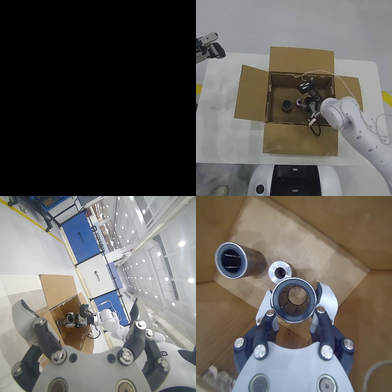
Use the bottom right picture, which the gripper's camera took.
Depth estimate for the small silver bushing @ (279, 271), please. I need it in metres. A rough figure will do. The camera is 0.15 metres from the small silver bushing @ (279, 271).
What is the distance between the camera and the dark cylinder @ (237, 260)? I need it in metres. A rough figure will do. I'd say 0.16 metres.
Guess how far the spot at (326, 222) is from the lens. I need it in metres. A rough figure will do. Roughly 0.12 metres from the viewpoint.
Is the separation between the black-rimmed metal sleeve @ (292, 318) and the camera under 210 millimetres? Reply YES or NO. YES
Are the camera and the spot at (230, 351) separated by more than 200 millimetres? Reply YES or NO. NO
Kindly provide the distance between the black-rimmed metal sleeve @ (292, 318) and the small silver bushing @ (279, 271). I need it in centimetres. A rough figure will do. 9 centimetres or so.
